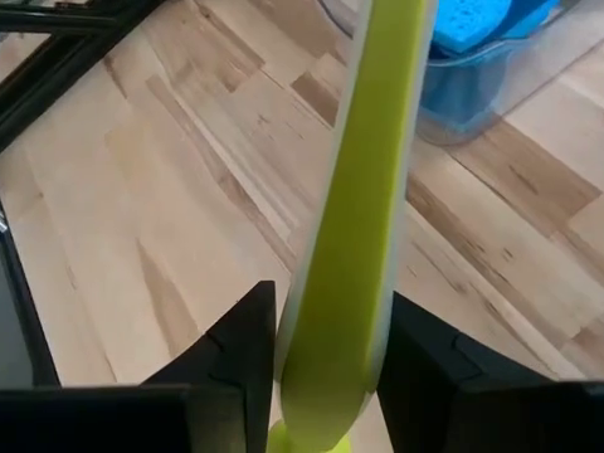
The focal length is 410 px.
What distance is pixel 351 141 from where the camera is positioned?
0.07 metres

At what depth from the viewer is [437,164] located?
11.58 inches

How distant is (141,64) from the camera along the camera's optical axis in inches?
17.10

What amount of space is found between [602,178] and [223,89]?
306mm

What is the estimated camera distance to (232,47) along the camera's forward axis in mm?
398

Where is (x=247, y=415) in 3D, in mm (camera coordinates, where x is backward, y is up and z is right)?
(-62, -29, -8)

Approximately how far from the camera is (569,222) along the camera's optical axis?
256 millimetres

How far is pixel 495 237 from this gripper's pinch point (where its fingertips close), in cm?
19.7

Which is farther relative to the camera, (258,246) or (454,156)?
(258,246)

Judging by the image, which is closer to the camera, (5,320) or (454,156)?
(454,156)

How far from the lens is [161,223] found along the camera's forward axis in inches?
14.06

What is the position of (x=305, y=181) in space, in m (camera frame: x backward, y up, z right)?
(-0.324, 0.035, 0.002)

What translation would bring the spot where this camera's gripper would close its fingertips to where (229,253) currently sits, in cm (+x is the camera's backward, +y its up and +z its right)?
(-21.6, -0.3, -6.4)

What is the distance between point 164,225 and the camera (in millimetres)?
356

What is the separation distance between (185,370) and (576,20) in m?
0.36

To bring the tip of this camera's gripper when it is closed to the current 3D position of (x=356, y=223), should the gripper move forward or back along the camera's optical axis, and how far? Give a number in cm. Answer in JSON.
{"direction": "back", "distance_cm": 4.0}

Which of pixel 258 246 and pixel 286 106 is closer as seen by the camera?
pixel 258 246

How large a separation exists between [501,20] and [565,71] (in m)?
0.06

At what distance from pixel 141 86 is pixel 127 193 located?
0.12m

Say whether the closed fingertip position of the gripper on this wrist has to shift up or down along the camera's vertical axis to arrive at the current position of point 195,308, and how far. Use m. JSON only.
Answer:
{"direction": "down", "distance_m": 0.047}

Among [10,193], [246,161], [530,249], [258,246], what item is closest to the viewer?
[530,249]

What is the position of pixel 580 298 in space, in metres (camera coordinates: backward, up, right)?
(-0.242, -0.042, 0.162)

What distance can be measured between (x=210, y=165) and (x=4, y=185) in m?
0.27

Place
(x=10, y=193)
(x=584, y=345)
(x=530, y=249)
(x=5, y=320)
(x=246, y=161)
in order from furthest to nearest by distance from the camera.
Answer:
(x=10, y=193) > (x=5, y=320) > (x=246, y=161) > (x=530, y=249) > (x=584, y=345)

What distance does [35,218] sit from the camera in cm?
41.4

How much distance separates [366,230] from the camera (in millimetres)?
70

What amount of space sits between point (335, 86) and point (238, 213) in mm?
134
